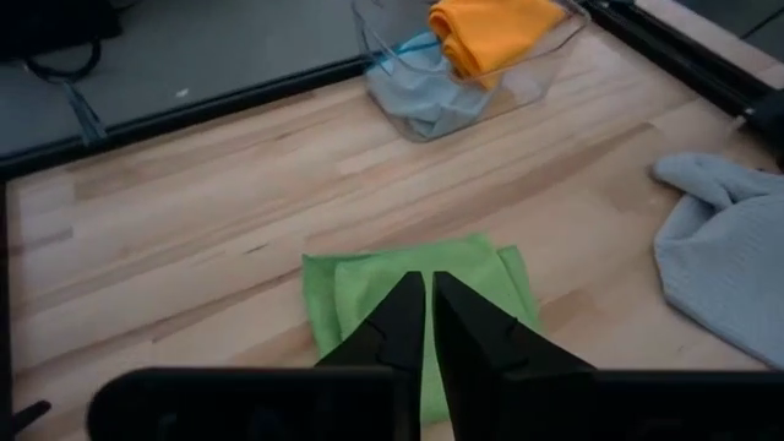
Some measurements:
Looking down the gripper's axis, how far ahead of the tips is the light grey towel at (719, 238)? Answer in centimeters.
25.4
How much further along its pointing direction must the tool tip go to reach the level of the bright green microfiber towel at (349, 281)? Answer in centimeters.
19.3
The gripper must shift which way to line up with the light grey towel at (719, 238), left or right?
right
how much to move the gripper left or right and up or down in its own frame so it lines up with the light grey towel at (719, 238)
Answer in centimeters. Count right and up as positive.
(30.1, -8.6)
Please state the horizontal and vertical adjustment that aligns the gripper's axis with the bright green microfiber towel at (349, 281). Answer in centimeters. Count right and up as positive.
(-4.8, -9.9)
